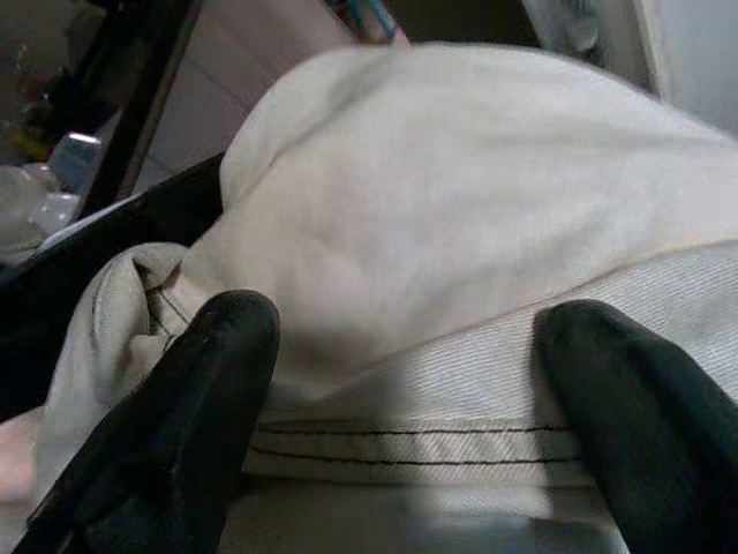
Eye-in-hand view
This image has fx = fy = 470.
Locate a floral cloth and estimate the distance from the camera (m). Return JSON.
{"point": null, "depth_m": null}
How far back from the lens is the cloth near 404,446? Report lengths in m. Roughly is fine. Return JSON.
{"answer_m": 0.09}
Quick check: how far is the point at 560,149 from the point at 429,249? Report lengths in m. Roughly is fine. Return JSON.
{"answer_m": 0.05}
